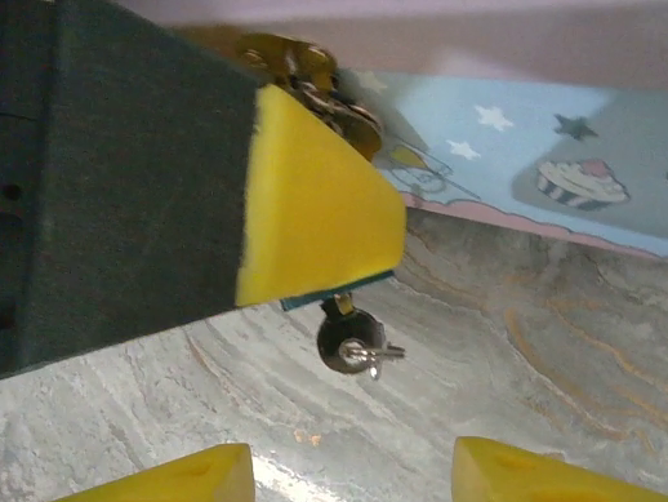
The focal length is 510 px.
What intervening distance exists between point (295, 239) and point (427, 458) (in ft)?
0.41

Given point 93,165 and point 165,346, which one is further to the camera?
point 165,346

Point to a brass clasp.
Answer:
[308,72]

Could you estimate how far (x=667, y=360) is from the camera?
0.15 meters

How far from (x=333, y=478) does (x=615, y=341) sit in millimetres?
111

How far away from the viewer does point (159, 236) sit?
7.3cm

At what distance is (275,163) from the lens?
0.269 ft

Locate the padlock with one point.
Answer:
(346, 341)

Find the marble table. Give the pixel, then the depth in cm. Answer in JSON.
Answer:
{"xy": [578, 352], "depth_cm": 16.0}

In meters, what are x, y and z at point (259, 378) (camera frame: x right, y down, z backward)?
(-0.030, 0.052, -0.205)

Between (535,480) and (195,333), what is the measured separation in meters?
0.17

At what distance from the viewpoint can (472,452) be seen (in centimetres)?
8.1

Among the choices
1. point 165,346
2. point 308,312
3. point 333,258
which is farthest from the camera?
point 165,346

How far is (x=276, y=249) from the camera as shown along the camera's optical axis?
0.268 feet

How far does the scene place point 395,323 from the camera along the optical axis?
7.29 inches

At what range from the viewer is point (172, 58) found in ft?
0.24

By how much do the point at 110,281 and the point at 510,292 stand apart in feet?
0.45

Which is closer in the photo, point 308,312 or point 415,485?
point 415,485

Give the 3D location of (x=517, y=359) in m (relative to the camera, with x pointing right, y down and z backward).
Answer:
(0.062, 0.037, -0.167)

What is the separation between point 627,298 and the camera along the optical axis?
0.516 ft
